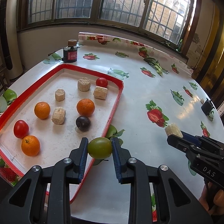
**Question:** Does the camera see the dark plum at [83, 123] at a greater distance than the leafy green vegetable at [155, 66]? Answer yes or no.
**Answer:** no

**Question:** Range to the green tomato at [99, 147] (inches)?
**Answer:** 4.1 in

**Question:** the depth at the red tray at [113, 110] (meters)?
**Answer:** 0.211 m

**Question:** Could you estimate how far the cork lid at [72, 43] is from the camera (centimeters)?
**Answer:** 31.0 cm

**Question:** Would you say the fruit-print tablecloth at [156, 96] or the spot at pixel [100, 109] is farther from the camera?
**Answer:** the fruit-print tablecloth at [156, 96]

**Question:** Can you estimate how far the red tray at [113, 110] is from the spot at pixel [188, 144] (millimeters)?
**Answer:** 152 mm

